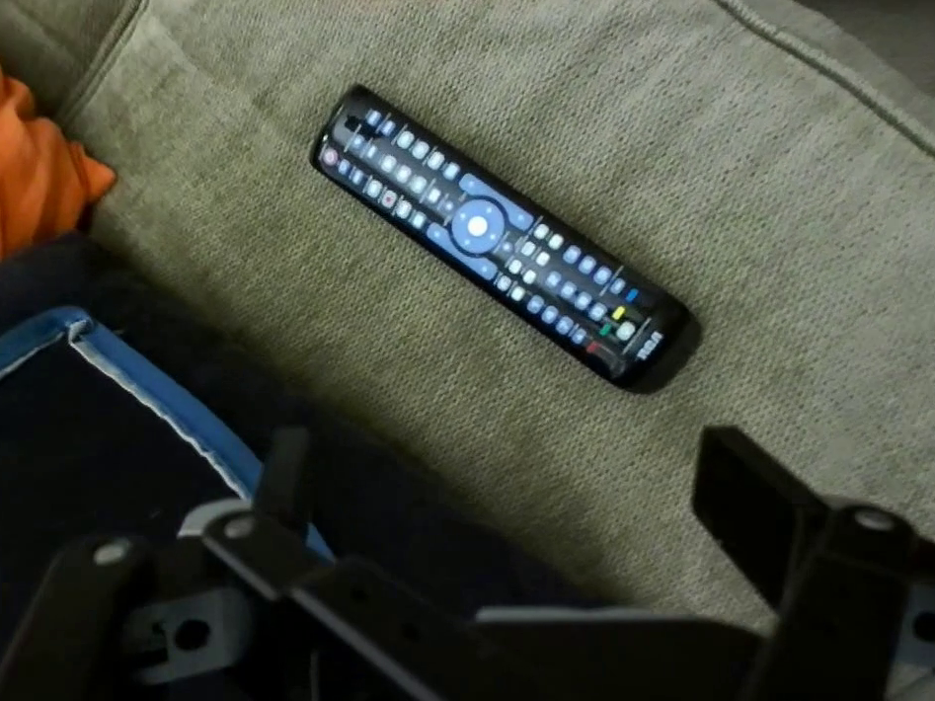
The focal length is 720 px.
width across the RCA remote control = 4 centimetres
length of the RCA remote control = 19 centimetres
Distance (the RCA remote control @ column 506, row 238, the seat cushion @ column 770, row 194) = 12 centimetres
